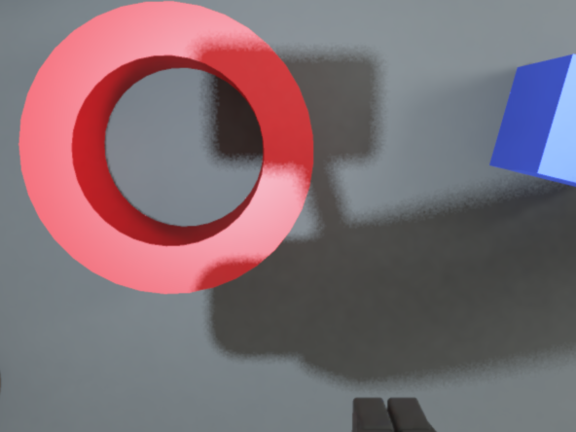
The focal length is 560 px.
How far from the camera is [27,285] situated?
0.277m

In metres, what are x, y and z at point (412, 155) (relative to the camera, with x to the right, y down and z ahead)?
(0.062, -0.030, 0.277)

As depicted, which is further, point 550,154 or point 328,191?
point 328,191

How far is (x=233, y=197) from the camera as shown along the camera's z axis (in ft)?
0.903

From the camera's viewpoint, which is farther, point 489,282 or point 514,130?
point 489,282

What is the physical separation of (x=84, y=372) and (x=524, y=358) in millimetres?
230

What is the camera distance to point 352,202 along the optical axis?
0.915ft

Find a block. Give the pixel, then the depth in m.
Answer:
(556, 123), 0.228 m

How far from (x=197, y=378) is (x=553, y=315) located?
0.189m

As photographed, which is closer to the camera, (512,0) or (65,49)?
(65,49)

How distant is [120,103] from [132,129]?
13 millimetres

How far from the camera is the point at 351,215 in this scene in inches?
11.02

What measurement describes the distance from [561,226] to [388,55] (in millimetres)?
125

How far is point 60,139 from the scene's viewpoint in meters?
0.220

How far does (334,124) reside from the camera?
27.2 cm

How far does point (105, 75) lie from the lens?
21.7 centimetres

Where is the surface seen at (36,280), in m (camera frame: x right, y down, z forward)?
(-0.124, 0.032, 0.277)

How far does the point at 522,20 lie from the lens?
0.269 metres
